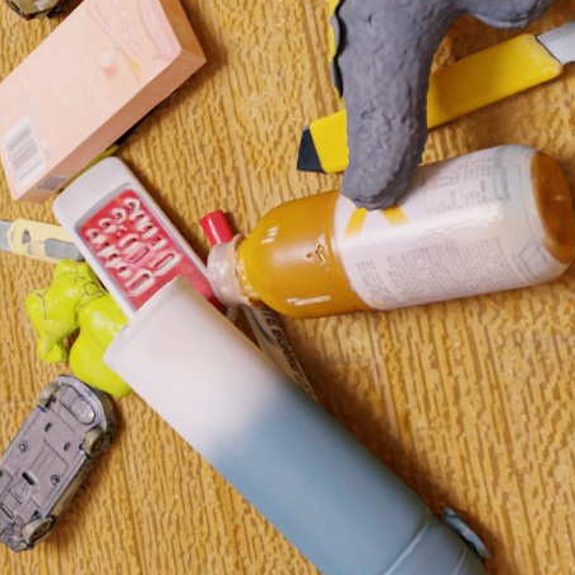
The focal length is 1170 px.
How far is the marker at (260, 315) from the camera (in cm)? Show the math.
Edge pixels: (216, 208), (312, 397)
Actual size across the line of sight ≈ 12.0 cm
Size in pixels = √((312 - 216)² + (397 - 208)²) = 212 px
Distance = focal length × actual size / size in pixels = 1170 × 12.0 / 212 = 66.2 cm
